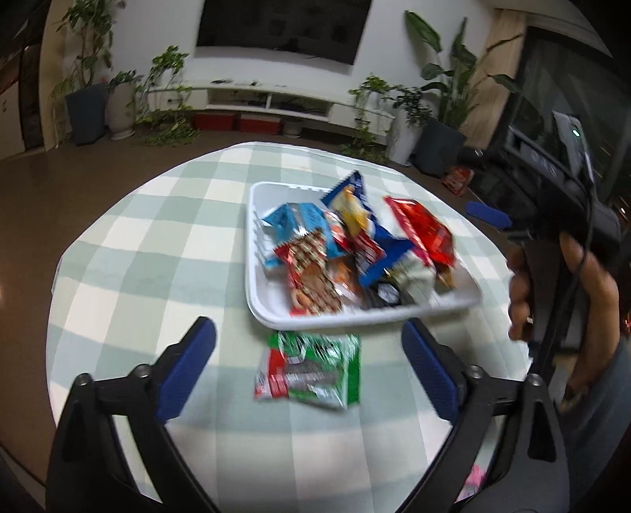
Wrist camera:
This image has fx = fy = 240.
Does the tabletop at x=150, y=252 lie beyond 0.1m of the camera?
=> yes
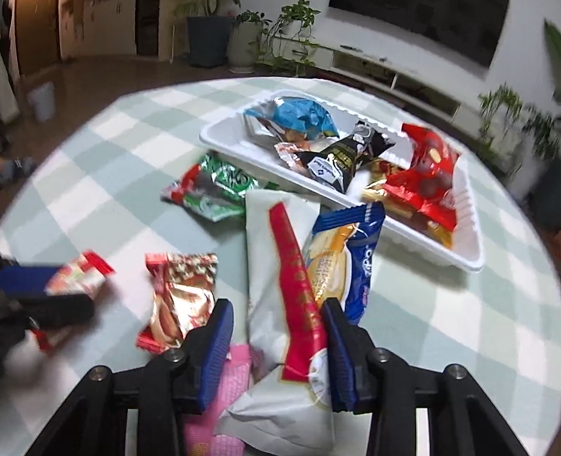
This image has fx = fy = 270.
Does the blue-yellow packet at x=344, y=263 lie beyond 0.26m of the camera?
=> no
